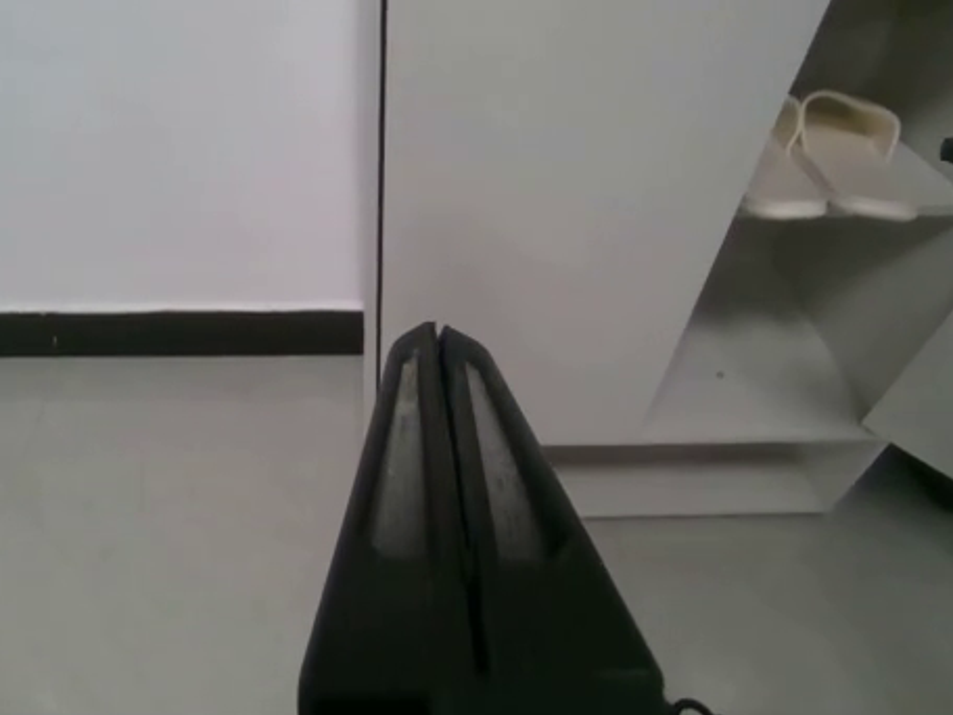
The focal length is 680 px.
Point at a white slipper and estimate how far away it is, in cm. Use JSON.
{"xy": [851, 128], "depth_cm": 66.5}
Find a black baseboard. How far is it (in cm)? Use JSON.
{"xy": [322, 331], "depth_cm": 94.3}
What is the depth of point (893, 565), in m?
0.812
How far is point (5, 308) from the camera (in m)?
0.895
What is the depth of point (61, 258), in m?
0.853
